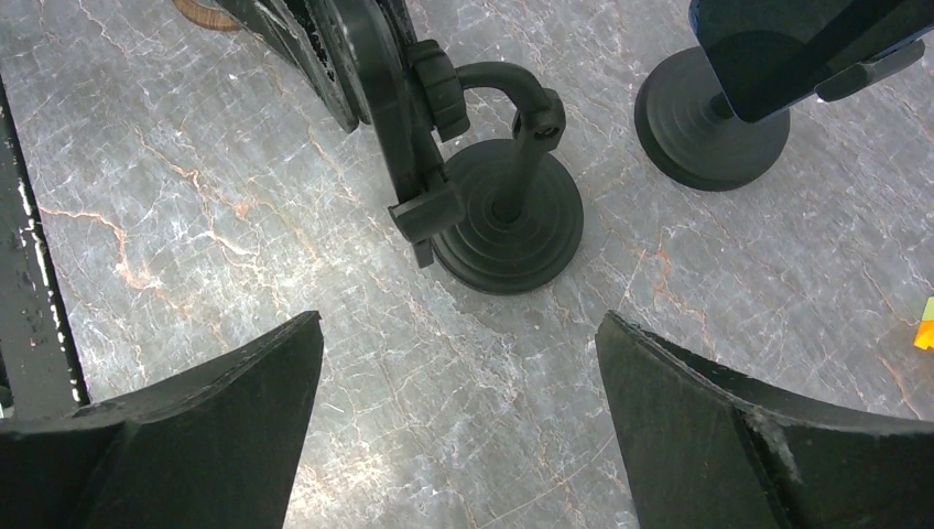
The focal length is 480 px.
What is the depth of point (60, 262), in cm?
33.3
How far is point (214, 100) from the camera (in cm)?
35.7
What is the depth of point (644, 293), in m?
0.34
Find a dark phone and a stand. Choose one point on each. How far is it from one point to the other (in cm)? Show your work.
Dark phone: pixel (780, 44), depth ≈ 19.9 cm
Stand: pixel (715, 151), depth ≈ 34.2 cm
Offset in the image plane ≈ 4.9 cm
Depth offset = 34.2 - 19.9 = 14.3 cm
Distance = √(offset in the image plane² + depth offset²) = √(4.9² + 14.3²) = 15.1 cm
